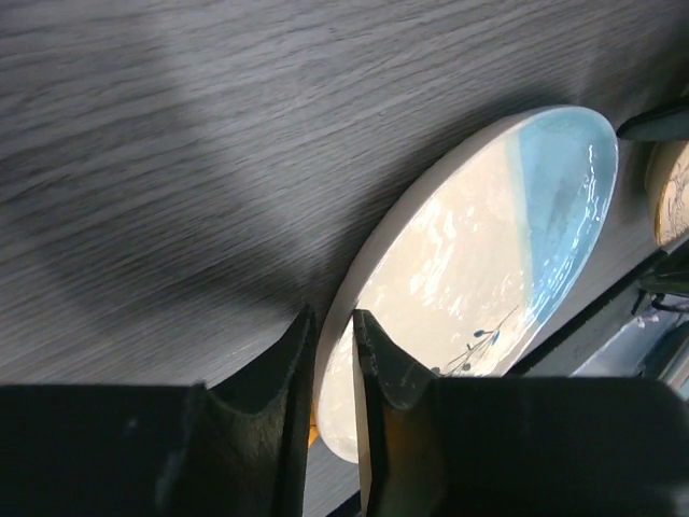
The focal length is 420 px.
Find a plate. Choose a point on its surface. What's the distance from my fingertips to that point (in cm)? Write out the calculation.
Where the fingertips would meet: pixel (336, 312), depth ≈ 14.9 cm
Plate: pixel (481, 248), depth ≈ 20.0 cm
Forward = object depth - fingertip depth = 20.0 - 14.9 = 5.1 cm
Right of the fingertips ≈ 6.8 cm
Down from the fingertips ≈ -2.4 cm
Distance = √(forward² + right² + down²) = √(5.1² + 6.8² + (-2.4)²) = 8.8 cm
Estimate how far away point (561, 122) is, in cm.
17.4
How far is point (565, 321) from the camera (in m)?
0.382
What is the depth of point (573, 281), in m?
0.279
